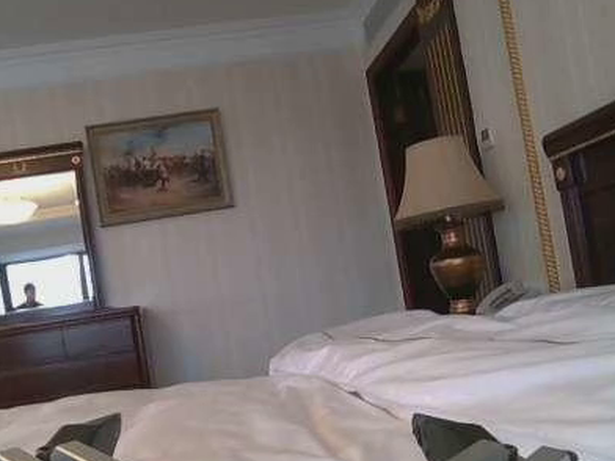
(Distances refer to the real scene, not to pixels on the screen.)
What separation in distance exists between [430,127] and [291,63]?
0.931 m

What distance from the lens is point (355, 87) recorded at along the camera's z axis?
3.937 m

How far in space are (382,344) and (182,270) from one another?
105.66 inches

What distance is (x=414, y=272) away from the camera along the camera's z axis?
3.678m

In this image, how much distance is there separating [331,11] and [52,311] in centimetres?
246.3

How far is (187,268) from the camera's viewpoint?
357.6cm

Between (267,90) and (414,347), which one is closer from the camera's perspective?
(414,347)

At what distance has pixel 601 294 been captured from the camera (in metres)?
1.593

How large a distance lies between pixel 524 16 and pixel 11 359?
2680mm

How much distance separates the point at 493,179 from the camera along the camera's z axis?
262.7 cm

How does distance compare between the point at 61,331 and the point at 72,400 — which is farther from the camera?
the point at 61,331

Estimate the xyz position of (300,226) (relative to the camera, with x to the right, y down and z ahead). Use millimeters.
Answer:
(-51, -18, 3748)

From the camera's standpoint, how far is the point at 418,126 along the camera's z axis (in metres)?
3.788

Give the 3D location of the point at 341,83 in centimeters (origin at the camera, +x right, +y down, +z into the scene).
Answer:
(19.6, -89.7, 392.3)

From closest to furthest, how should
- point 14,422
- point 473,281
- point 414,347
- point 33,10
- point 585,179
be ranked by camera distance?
point 414,347
point 14,422
point 585,179
point 473,281
point 33,10

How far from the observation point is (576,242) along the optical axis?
2.047 metres

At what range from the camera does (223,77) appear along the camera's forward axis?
377.6 cm

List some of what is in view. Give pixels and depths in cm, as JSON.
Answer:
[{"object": "bed", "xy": [215, 421], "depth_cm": 87.8}]
